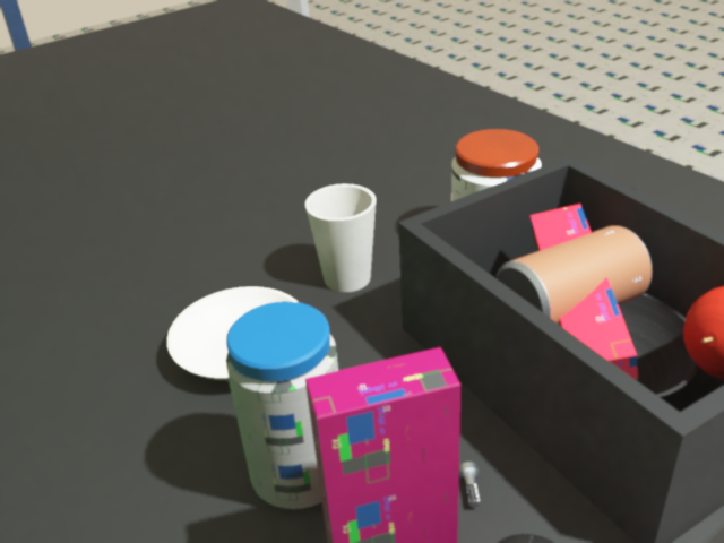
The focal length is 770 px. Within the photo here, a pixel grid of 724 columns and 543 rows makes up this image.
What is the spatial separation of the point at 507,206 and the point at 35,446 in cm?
46.2

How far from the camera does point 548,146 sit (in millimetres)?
1025

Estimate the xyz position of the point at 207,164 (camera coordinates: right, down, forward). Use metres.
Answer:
(-0.210, -0.145, 1.042)

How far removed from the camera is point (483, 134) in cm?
79.4

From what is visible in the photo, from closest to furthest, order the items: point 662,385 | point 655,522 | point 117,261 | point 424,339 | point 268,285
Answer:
point 655,522 < point 662,385 < point 424,339 < point 268,285 < point 117,261

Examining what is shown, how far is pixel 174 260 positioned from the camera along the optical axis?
33.66 inches

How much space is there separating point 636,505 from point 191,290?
48.6cm

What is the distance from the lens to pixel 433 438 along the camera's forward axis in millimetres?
447

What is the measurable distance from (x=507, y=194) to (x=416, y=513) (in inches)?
12.96

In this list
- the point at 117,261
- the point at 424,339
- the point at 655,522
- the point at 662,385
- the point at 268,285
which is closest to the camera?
the point at 655,522

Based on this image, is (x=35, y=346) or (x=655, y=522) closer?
(x=655, y=522)

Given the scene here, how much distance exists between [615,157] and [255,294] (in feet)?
1.70

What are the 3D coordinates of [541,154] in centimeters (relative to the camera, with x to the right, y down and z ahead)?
(23.6, -15.4, 100.8)

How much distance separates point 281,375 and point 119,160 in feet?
2.24

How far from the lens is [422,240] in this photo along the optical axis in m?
0.64

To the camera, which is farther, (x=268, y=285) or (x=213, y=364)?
(x=268, y=285)

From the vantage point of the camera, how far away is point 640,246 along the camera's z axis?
0.64m

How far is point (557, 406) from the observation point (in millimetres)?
556

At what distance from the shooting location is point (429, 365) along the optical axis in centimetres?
44.1

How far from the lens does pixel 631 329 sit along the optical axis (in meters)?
0.69

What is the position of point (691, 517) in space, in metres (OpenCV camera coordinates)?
(0.227, 0.169, 0.528)

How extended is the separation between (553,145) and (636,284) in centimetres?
43.0

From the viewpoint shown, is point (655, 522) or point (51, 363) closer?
point (655, 522)
